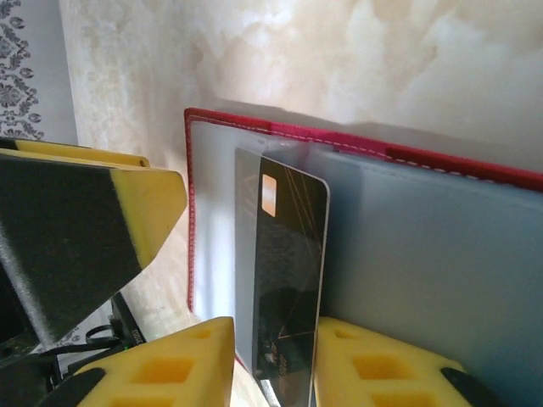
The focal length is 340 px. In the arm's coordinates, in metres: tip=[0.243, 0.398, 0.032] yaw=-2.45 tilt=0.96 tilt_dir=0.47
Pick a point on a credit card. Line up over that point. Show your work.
Credit card: pixel (284, 246)
Going straight down, the gripper lands at: (287, 326)
Offset right in the image ≈ -0.004 m
Offset up in the image ≈ 0.023 m
Image right, in the arm's axes = (cos(yaw), sin(yaw)) = (cos(-2.45), sin(-2.45)) = (-0.770, -0.638)
Image up, in the arm's axes = (-sin(yaw), cos(yaw)) = (0.638, -0.770)
Move = offset right × image right + offset up × image up = -0.004 × (-0.770, -0.638) + 0.023 × (0.638, -0.770) = (0.018, -0.015) m
New position = tip + move = (0.243, 0.398) + (0.018, -0.015) = (0.261, 0.383) m
Length of the move = √(0.018² + (-0.015)²) = 0.023 m
Lined up before moving (within 0.02 m)? 0.023 ≥ 0.02, so no
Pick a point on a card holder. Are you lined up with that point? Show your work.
Card holder: pixel (441, 254)
Going straight down, the gripper lands at: (287, 326)
Offset right in the image ≈ 0.035 m
Offset up in the image ≈ 0.032 m
Image right, in the arm's axes = (cos(yaw), sin(yaw)) = (cos(-2.45), sin(-2.45)) = (-0.770, -0.638)
Image up, in the arm's axes = (-sin(yaw), cos(yaw)) = (0.638, -0.770)
Move = offset right × image right + offset up × image up = 0.035 × (-0.770, -0.638) + 0.032 × (0.638, -0.770) = (-0.007, -0.047) m
New position = tip + move = (0.243, 0.398) + (-0.007, -0.047) = (0.236, 0.351) m
Length of the move = √((-0.007)² + (-0.047)²) = 0.048 m
Lined up (within 0.02 m)? 0.048 ≥ 0.02, so no
